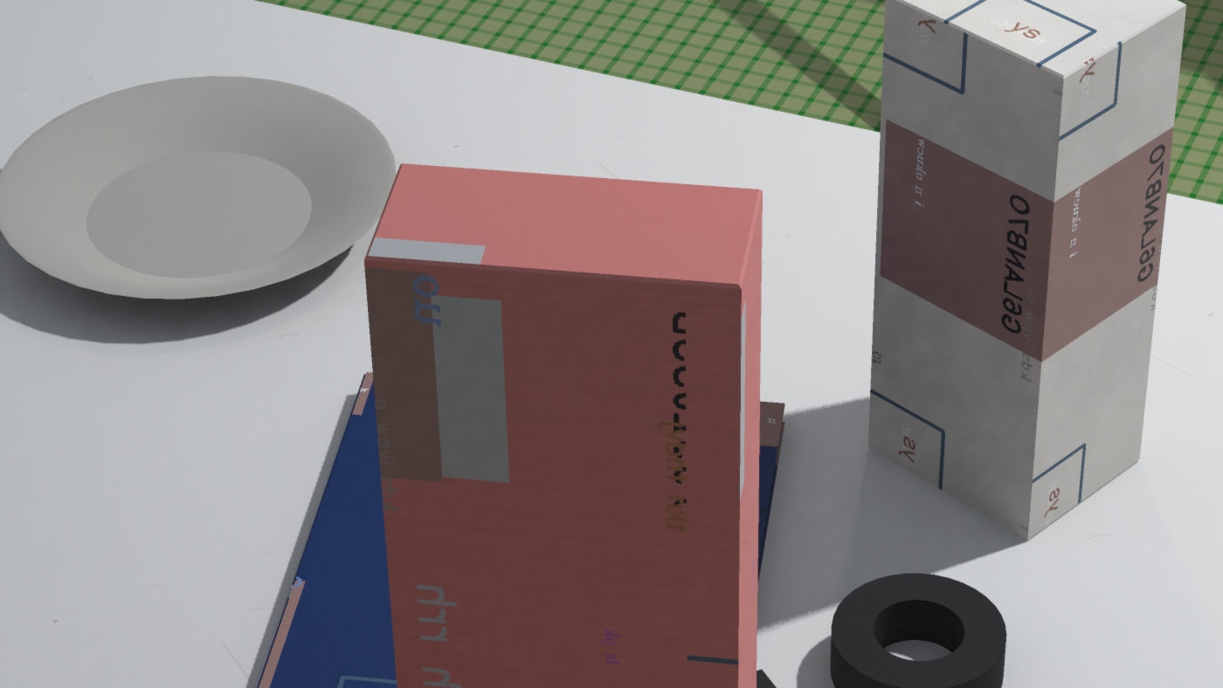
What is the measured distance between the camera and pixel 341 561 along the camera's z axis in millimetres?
1172

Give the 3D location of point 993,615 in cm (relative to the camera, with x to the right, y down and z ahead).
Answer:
(13.4, 9.5, 112.9)

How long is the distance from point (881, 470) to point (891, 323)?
6.5 cm

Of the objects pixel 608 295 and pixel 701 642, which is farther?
pixel 701 642

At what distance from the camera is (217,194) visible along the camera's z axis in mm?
1378

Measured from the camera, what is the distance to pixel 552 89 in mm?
1449

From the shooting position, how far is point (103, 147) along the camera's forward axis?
1.397 meters

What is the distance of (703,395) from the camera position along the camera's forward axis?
0.750m

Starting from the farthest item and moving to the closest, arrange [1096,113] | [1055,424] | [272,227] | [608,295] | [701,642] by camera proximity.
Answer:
1. [272,227]
2. [1055,424]
3. [1096,113]
4. [701,642]
5. [608,295]

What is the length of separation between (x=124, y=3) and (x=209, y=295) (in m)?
0.274

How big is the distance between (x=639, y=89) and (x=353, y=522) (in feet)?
1.091

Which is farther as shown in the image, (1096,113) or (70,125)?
(70,125)

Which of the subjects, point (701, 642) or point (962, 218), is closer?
point (701, 642)

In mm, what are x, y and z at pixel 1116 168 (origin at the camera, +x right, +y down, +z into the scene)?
(176, -61, 1120)

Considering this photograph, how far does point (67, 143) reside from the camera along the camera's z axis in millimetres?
1392

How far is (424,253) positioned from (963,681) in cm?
41.8

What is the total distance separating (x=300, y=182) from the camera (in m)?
1.384

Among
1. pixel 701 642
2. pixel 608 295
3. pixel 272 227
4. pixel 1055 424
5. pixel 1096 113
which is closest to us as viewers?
pixel 608 295

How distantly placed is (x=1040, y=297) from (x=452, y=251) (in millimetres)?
427

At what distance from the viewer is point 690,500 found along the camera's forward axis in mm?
769

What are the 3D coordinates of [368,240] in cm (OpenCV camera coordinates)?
(-10.3, -4.4, 135.5)

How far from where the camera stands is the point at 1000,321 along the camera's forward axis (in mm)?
1147

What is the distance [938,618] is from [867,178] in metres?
0.300
